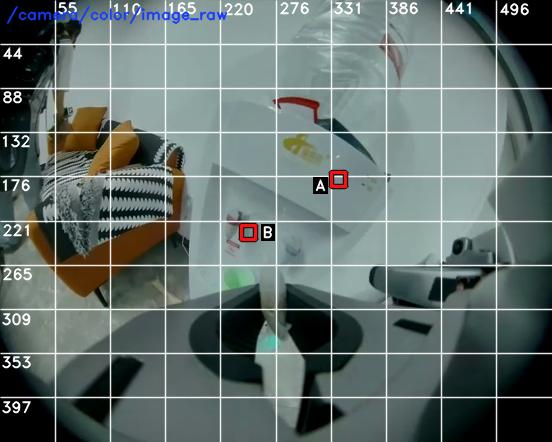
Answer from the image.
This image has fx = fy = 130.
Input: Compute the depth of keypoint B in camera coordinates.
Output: 10.3 in, roughly.
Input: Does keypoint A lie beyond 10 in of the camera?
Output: nope
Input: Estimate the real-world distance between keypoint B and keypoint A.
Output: Roughly 7.5 in.
